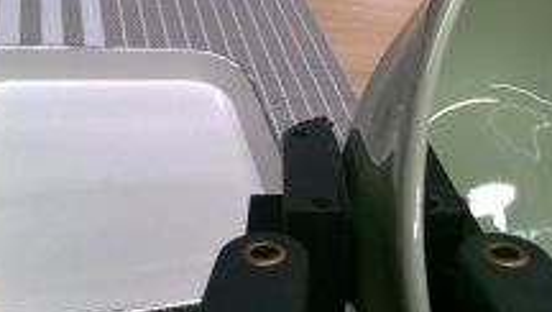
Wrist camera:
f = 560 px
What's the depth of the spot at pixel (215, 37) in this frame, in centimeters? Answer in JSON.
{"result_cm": 35.8}
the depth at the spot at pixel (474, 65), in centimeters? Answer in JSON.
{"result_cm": 15.8}
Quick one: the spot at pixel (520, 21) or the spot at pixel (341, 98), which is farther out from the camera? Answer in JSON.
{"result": "spot at pixel (341, 98)"}
